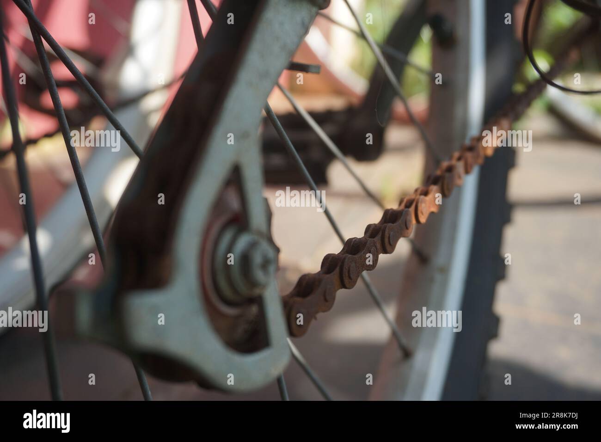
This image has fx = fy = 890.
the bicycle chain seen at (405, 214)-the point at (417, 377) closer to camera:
The bicycle chain seen at (405, 214).
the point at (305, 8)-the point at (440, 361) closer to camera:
The point at (305, 8).
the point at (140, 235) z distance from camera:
28.7 centimeters.
